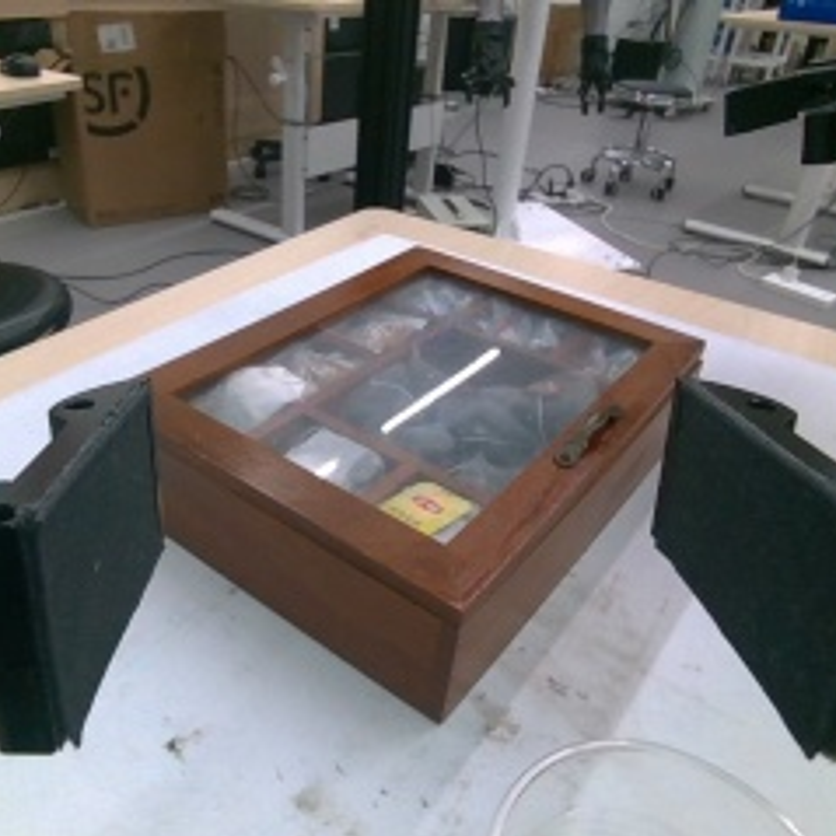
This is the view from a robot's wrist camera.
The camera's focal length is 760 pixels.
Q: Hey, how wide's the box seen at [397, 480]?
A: 19.9 cm
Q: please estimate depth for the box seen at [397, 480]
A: 31.6 cm
